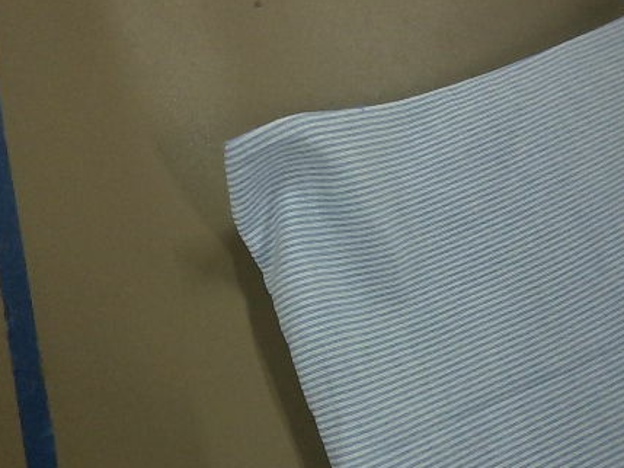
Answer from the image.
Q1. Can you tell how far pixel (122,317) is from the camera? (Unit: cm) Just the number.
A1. 25.9

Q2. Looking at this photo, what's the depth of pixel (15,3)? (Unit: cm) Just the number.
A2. 29.7

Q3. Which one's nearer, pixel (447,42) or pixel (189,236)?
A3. pixel (189,236)

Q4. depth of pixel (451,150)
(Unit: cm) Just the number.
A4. 29.3

